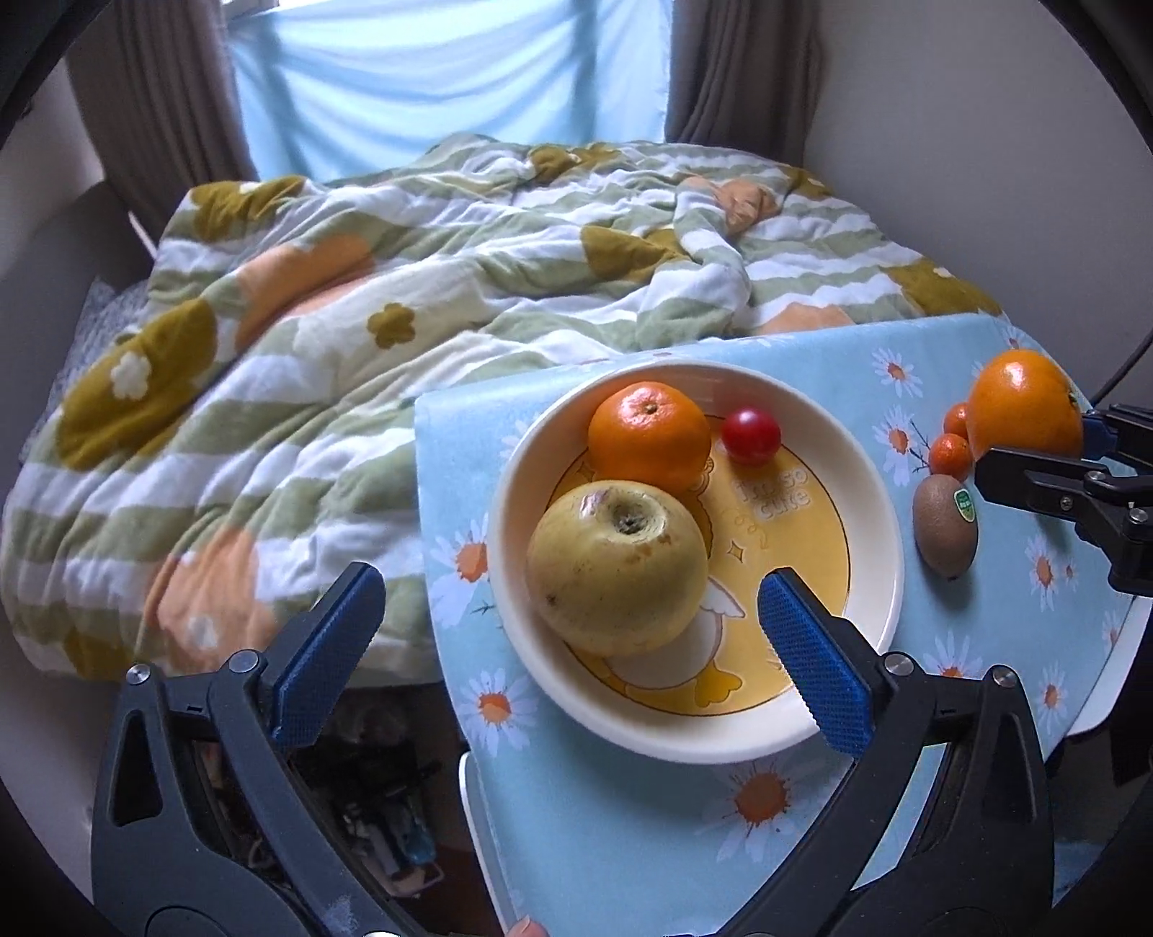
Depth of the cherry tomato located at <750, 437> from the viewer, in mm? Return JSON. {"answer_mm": 219}
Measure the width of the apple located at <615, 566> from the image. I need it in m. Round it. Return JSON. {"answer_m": 0.07}
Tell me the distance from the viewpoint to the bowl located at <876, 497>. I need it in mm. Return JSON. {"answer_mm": 191}
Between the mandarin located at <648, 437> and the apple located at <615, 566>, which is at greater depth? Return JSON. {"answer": "mandarin"}
